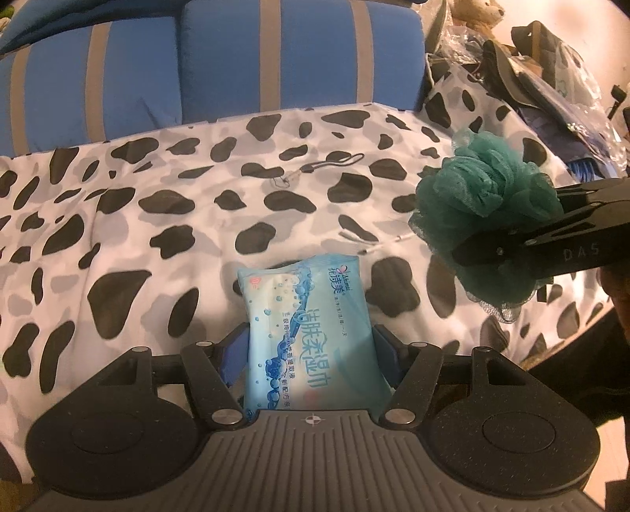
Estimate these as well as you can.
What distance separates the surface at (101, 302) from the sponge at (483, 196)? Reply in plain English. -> Close to 350 mm.
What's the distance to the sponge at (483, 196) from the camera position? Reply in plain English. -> 143 mm or so.
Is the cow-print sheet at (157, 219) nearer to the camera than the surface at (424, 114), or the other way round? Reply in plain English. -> The cow-print sheet at (157, 219).
